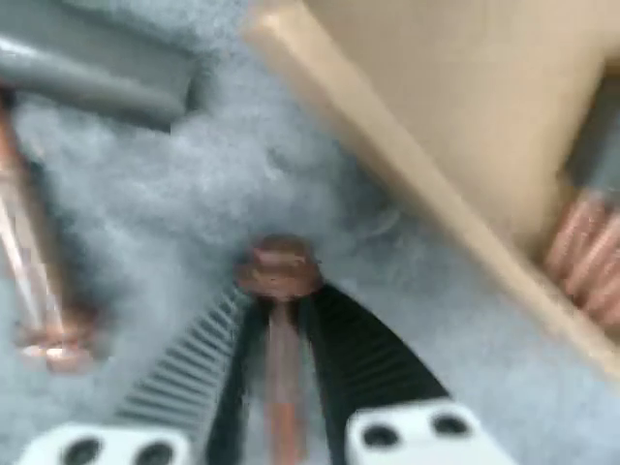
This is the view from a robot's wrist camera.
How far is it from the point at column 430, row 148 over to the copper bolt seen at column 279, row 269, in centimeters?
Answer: 5.5 centimeters
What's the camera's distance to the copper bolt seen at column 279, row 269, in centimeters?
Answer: 10.9 centimeters
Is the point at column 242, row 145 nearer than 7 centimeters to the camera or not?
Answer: no
